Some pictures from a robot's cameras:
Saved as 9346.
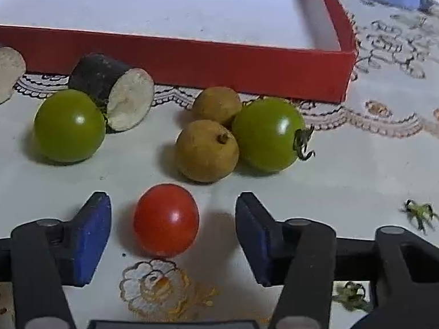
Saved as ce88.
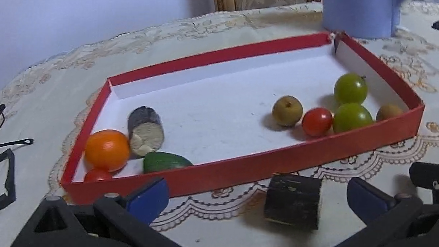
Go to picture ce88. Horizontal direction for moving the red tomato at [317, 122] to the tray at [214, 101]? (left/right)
Left.
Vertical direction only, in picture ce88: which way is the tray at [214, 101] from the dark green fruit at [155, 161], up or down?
Up.
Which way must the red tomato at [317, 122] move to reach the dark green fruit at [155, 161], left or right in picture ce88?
Left.
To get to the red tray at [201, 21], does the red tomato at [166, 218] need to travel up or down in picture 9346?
Up.
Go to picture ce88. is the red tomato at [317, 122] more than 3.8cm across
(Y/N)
N.
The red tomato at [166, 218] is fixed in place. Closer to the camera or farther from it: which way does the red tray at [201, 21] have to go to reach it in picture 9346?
Closer.
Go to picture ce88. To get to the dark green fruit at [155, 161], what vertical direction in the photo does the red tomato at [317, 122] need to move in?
Down.
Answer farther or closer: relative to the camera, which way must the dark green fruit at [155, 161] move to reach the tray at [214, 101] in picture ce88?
Farther.
